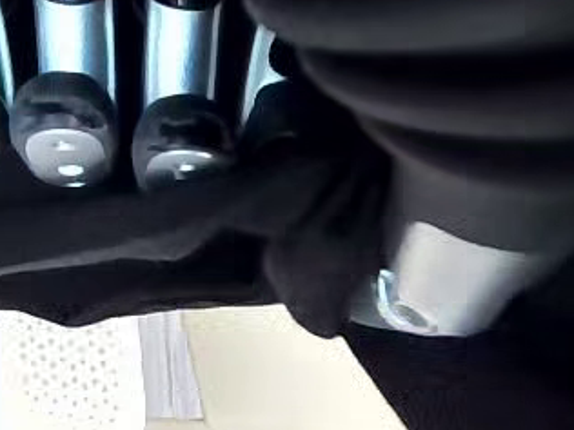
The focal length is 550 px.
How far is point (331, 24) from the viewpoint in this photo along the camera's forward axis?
64 millimetres

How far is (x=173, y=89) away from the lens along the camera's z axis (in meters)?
0.09

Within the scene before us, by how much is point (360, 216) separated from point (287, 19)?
1.43 inches

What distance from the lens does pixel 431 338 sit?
110mm

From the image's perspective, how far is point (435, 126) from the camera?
0.07 metres

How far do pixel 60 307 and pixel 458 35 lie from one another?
0.408 feet

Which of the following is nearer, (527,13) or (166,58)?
(527,13)

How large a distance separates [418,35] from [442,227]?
0.088ft

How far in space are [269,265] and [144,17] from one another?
4.9 cm

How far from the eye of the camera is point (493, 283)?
0.289 feet

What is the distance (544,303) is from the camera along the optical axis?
0.333 ft

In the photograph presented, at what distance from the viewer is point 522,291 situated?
0.309ft

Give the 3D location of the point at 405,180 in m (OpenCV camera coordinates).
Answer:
(0.015, -0.005, 0.075)

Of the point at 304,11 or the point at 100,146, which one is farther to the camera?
the point at 100,146

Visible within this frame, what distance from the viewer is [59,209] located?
0.345 ft

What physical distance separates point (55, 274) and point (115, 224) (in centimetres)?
5.0

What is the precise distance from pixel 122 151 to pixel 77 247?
0.02 m

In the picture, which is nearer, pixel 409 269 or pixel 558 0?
pixel 558 0

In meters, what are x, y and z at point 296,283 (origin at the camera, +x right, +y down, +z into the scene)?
(0.001, 0.012, 0.099)

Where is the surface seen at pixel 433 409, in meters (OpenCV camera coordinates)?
(0.025, 0.034, 0.110)

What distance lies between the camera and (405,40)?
63mm
